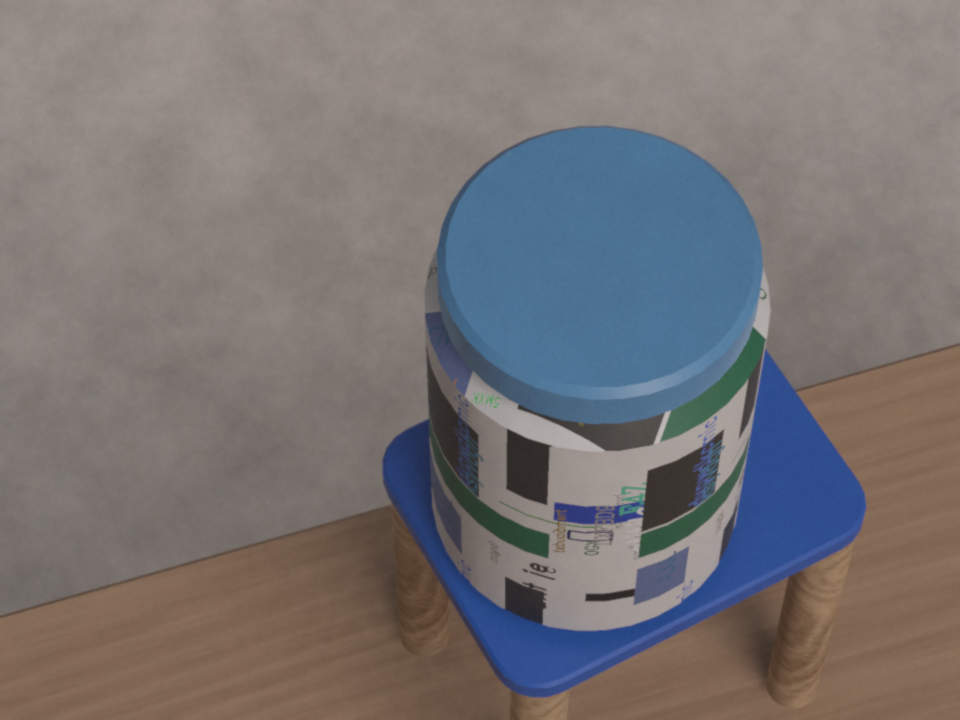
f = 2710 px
1. How far back is pixel <475, 6> relative to pixel <215, 630>, as seen by the camera?
A. 891 mm
B. 1515 mm
A. 891 mm
2. How far back is pixel <351, 583> relative to the jar at <592, 374>, as seen by the camera?
A. 56 mm
B. 115 mm
C. 235 mm
D. 481 mm
C. 235 mm
3. How far back is pixel <113, 597> relative to pixel <648, 315>, as seen by the camera?
A. 321 mm
B. 225 mm
B. 225 mm
4. Looking at this photo, what's the depth of pixel <153, 391>?
A. 3435 mm
B. 1576 mm
B. 1576 mm
5. I want to know how far pixel <20, 155> is from the camera.
A. 1662 mm
B. 885 mm
A. 1662 mm
6. Compute the norm of the vector from the jar at <592, 374> to pixel <351, 583>.
A. 99 mm
B. 253 mm
C. 62 mm
D. 158 mm
B. 253 mm
